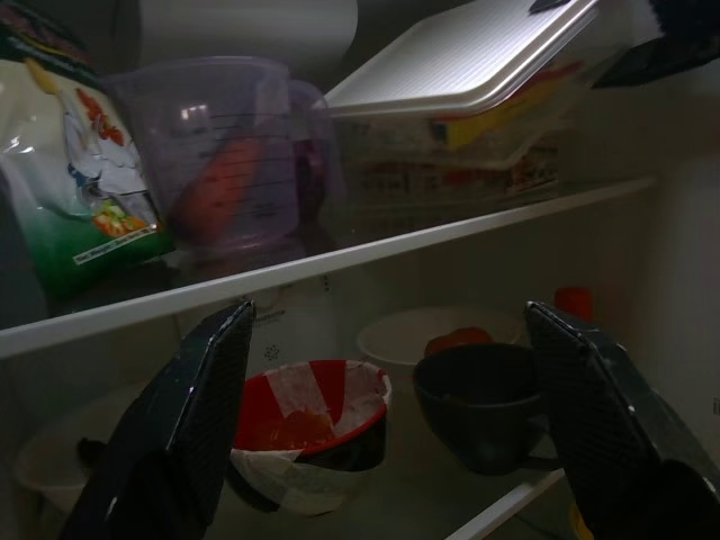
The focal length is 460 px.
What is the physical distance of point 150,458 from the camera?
0.06 meters

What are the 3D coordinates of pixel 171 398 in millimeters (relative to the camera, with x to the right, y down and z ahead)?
(-30, 21, 70)

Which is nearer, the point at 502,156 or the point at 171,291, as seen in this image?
the point at 171,291

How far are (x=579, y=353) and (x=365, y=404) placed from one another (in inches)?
10.37

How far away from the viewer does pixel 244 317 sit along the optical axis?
9.6cm

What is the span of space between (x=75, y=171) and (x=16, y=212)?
0.099 feet

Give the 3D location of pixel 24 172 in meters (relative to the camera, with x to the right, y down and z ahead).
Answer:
(-0.124, -0.033, 0.167)

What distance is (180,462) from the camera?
0.07 m

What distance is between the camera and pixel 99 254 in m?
0.18

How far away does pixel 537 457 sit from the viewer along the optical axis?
0.971 feet

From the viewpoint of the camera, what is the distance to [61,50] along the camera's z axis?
0.661 ft

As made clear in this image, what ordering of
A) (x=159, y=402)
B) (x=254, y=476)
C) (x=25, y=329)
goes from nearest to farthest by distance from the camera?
1. (x=159, y=402)
2. (x=25, y=329)
3. (x=254, y=476)

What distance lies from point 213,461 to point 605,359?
6.8 centimetres

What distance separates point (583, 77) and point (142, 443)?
0.33 m

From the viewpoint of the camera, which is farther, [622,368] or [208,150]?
[208,150]

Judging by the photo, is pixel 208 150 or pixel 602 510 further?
pixel 208 150

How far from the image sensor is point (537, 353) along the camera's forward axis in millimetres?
96

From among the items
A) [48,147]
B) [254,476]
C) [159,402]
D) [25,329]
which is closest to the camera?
[159,402]

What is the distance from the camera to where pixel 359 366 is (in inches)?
13.64

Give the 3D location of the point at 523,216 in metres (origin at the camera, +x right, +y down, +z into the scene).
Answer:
(0.082, -0.025, 0.237)

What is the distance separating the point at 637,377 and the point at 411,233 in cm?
13.8

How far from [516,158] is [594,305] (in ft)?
0.57

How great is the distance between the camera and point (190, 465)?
6.8cm
